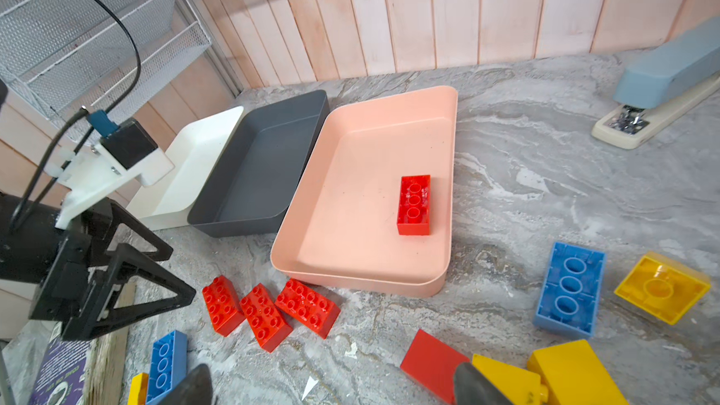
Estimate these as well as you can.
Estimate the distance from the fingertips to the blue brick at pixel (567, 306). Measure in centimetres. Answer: About 20.5cm.
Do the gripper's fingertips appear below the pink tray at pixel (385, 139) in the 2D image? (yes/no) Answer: Yes.
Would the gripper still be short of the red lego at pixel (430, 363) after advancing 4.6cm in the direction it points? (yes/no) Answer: Yes.
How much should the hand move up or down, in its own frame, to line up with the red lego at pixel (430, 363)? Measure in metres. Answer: Down: 0.090m.
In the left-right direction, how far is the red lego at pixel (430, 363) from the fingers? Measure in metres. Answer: Right: 0.073m.
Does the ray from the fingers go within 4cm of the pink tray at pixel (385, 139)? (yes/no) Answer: No.
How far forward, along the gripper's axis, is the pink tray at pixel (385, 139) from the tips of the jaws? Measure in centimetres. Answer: About 35.2cm.
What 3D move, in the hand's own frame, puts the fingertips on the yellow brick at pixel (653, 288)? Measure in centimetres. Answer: Right: 22.2cm / down: 3.6cm / forward: 8.6cm.
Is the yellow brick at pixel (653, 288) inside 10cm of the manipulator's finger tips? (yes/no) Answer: No.
